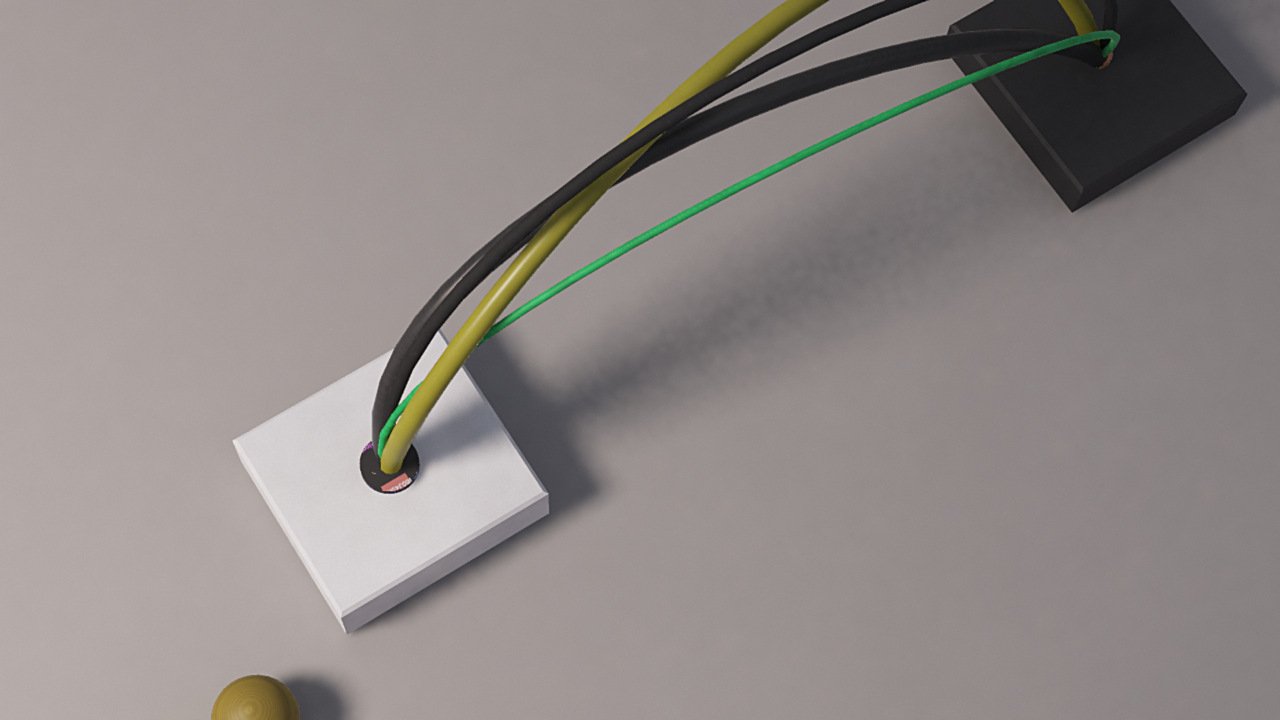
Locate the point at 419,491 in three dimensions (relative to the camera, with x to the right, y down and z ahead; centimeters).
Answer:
(-11.0, 6.6, 108.7)

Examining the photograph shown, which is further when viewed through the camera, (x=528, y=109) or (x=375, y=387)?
(x=528, y=109)

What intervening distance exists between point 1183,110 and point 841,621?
1.125 ft

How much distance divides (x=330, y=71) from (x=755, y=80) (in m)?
0.237

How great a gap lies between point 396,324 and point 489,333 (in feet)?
0.569

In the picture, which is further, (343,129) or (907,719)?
(343,129)

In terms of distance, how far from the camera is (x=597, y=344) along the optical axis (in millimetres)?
1159

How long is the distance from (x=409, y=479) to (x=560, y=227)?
18.1cm

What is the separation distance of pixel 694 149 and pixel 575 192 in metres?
0.256

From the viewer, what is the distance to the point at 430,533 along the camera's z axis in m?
1.080

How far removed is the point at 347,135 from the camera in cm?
119.9

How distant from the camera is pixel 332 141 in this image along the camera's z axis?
1198mm

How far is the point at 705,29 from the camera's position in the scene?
123.1 centimetres

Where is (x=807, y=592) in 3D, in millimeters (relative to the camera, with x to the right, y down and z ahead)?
(86, 119, 1113)

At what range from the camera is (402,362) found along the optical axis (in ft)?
3.303

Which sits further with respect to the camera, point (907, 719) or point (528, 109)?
point (528, 109)

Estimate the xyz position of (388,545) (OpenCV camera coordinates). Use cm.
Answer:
(-12.4, 9.2, 107.7)

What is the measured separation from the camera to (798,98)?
39.84 inches

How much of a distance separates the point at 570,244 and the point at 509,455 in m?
0.142

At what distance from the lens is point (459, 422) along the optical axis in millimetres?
1101

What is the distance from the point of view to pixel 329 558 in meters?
1.073
